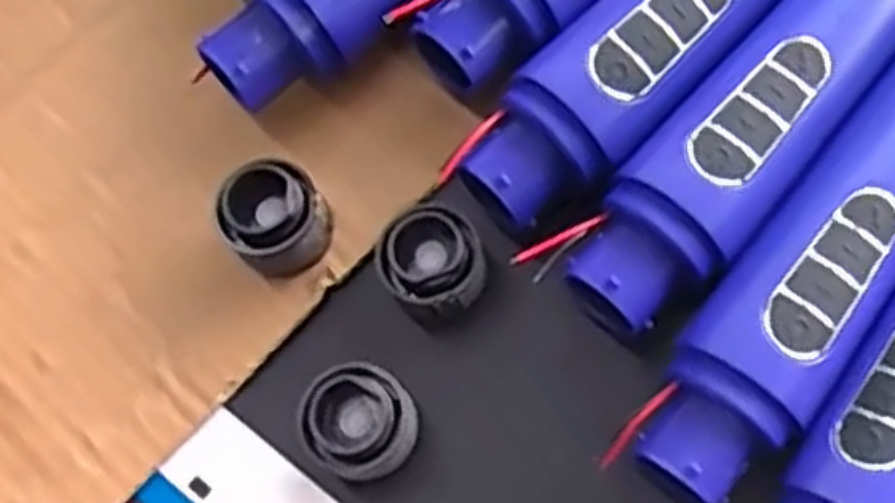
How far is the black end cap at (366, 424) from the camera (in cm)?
29.4
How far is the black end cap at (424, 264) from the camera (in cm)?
30.5
